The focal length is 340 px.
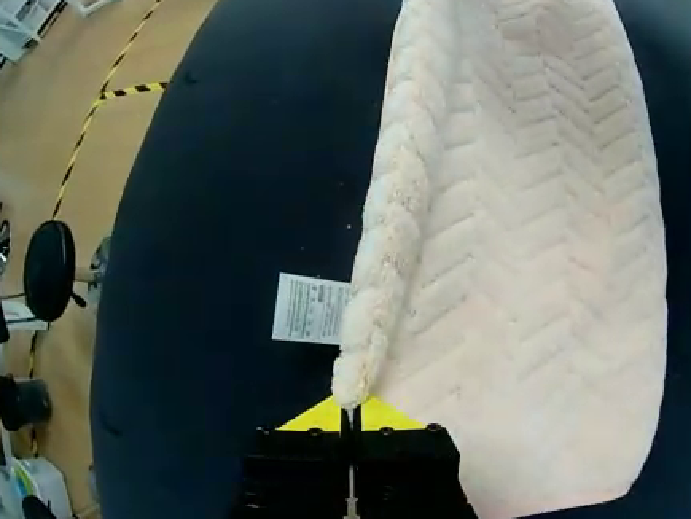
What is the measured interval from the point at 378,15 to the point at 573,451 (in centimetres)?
30.9

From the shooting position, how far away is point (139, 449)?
0.565 ft

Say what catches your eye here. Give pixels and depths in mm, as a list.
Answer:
- white label [309, 309]: 167 mm
- towel [526, 207]: 162 mm

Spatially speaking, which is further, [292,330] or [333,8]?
[333,8]

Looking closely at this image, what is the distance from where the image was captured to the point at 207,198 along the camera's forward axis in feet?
0.628

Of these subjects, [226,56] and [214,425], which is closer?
[214,425]

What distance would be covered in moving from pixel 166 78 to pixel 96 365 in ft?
4.672

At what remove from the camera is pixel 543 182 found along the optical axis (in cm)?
16.4

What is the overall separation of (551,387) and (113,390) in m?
0.273

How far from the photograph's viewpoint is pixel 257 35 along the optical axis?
8.32 inches

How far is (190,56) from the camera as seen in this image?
0.220 meters

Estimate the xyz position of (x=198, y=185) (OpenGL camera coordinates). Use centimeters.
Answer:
(-9.2, 4.7, -19.4)

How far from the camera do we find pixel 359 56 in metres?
0.193

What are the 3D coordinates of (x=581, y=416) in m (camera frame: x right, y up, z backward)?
(0.129, -0.085, -0.136)

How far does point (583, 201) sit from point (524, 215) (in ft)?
0.153

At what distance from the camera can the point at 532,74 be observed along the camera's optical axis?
171mm

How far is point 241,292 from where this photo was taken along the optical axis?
17.8cm

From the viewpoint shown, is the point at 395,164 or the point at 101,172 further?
the point at 101,172
